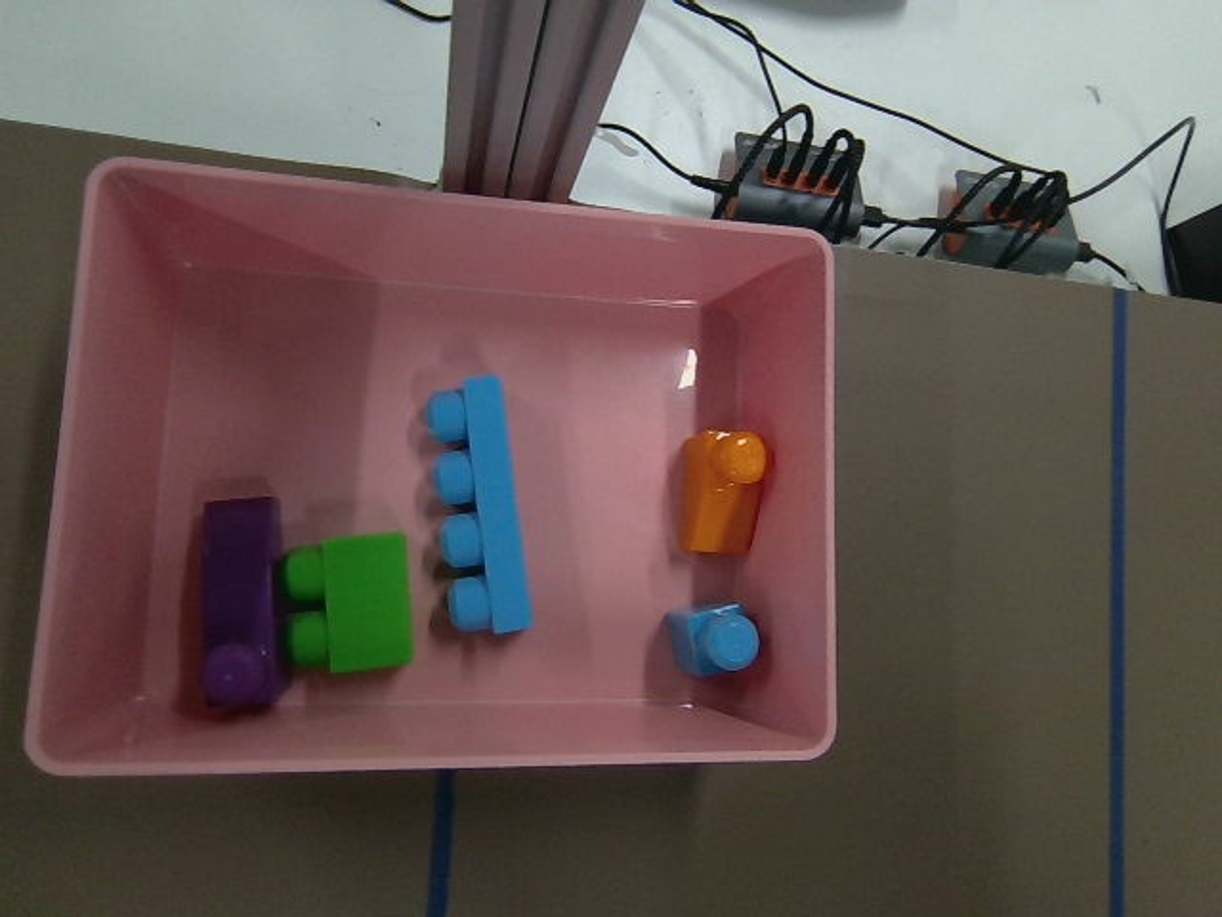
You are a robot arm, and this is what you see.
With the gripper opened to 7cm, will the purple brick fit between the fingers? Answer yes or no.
yes
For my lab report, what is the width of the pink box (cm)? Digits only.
32.2
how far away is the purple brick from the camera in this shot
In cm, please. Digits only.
38.7
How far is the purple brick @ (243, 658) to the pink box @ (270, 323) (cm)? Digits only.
17.5
